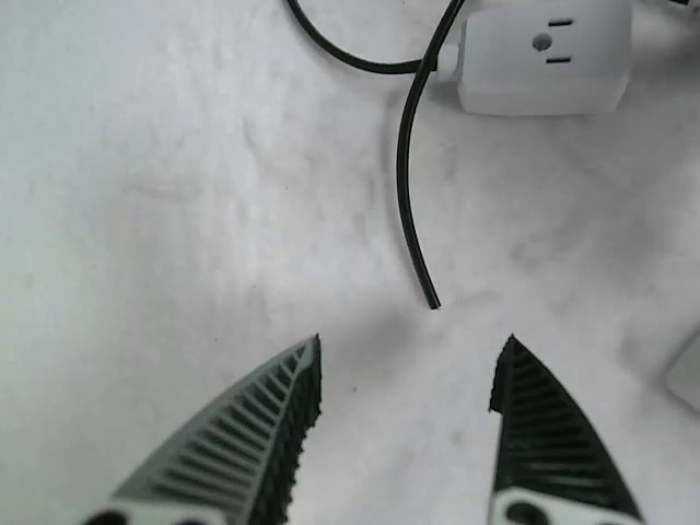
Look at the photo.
Please tell me the depth of the white outlet block located at (541, 55) as seen from the camera. [cm] Tell me briefly. Roughly 13.1 cm.
Distance between the white outlet block located at (541, 55) and the spot at pixel (295, 103) please
[cm] Tell me briefly. Around 7.5 cm.
From where this photo was taken, how far away is the spot at pixel (295, 103)? [cm] Answer in a sentence. The spot at pixel (295, 103) sits about 16.3 cm away.
For this image, determine the depth of the spot at pixel (434, 273). [cm] Tell me briefly. Estimated at 14.8 cm.
Which is the more faraway one, the spot at pixel (493, 181) or the spot at pixel (51, 427)? Answer in a sentence. The spot at pixel (51, 427) is further away.
